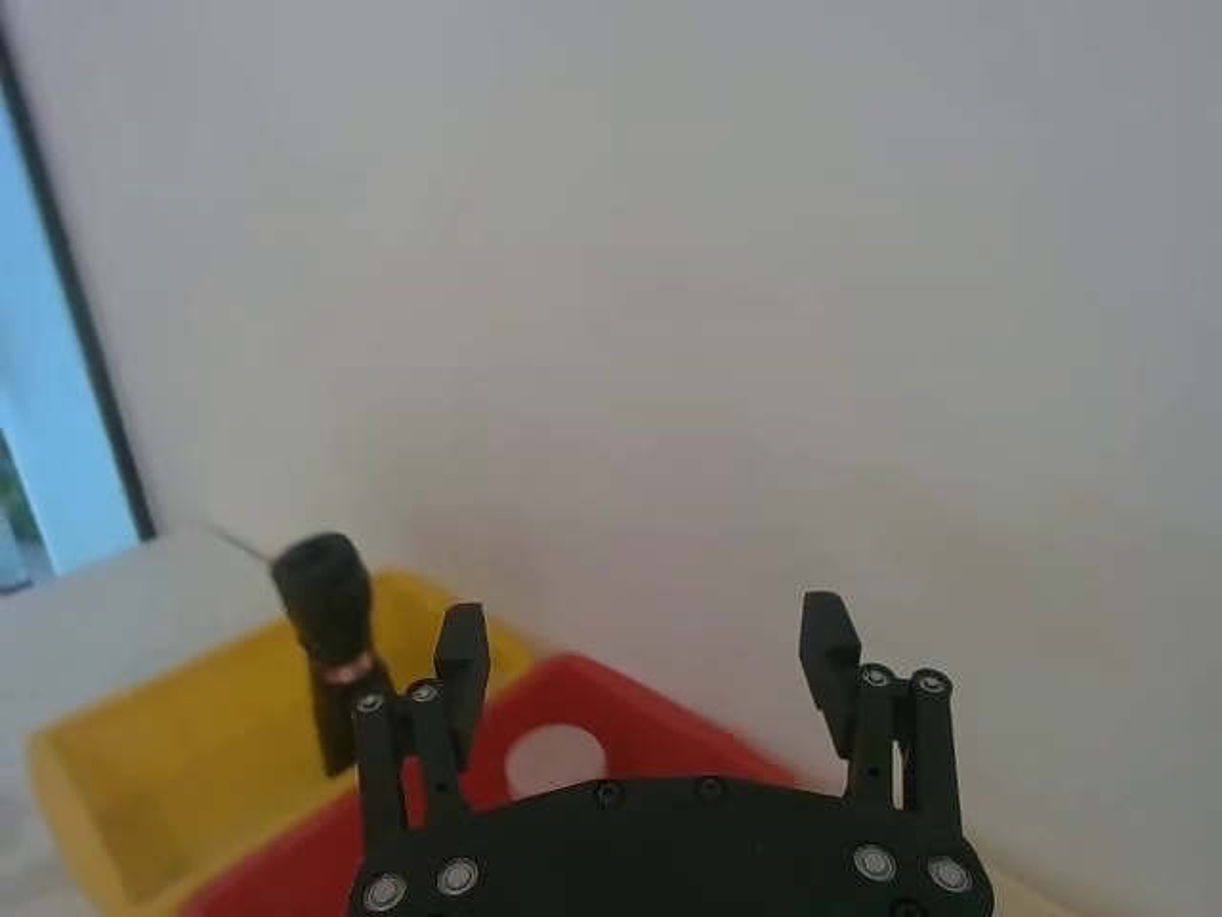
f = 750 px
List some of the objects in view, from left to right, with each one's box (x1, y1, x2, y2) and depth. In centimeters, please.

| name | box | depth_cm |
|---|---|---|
| yellow plastic bin | [29, 573, 533, 917] | 46.4 |
| red plastic bin | [183, 653, 796, 917] | 36.0 |
| black flashlight | [271, 533, 393, 776] | 40.8 |
| white round object | [506, 724, 605, 799] | 37.9 |

